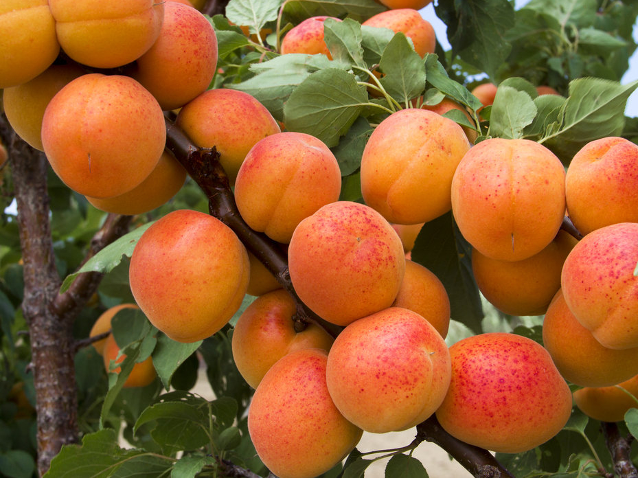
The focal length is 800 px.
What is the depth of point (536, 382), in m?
0.280
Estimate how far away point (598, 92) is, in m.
0.327
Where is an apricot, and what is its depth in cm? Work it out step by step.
Pixel: (503, 395)
Edges: (452, 373), (567, 419)
Apparent span = √((567 - 452)² + (419 - 373)²) = 124 px
Real span ≈ 4.3 cm
Distance = focal length · real span / apparent span = 800 · 4.3 / 124 = 27.7 cm
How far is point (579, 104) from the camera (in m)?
0.331
